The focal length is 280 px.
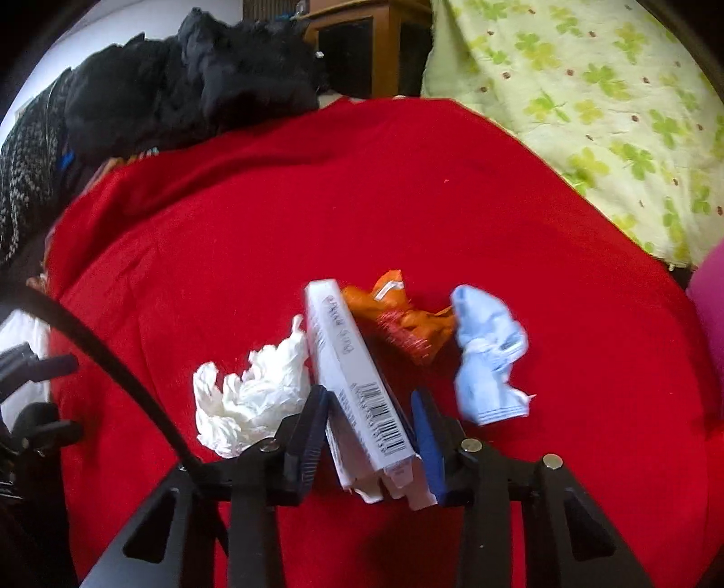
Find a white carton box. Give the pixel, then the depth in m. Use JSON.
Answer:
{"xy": [348, 362], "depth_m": 0.108}

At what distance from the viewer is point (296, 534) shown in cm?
9.0

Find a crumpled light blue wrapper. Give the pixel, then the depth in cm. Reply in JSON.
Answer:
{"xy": [489, 357], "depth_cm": 12.5}

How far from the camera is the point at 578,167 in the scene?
0.391 m

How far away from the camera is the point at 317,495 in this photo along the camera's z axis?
10.4 cm

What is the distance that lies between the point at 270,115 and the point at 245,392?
1.885 ft

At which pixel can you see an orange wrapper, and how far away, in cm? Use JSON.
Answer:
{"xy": [398, 316], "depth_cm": 13.8}

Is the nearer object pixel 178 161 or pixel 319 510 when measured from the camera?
pixel 319 510

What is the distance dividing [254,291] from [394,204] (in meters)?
0.172

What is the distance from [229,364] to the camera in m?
0.150

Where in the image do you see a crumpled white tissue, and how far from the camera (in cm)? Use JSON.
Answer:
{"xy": [249, 393], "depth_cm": 11.7}

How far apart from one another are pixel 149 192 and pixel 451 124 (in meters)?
0.513

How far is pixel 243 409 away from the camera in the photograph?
0.366 feet

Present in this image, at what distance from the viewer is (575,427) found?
0.119 metres

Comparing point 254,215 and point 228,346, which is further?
point 254,215

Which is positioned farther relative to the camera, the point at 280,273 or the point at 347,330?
the point at 280,273

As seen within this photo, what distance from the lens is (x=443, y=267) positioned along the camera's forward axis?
0.680 feet

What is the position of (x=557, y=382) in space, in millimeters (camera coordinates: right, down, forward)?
(118, 40, 139)

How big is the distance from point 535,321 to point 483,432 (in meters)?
0.096

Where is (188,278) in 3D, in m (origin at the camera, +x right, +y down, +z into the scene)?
(-0.152, -0.034, 0.199)

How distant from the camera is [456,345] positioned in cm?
15.4
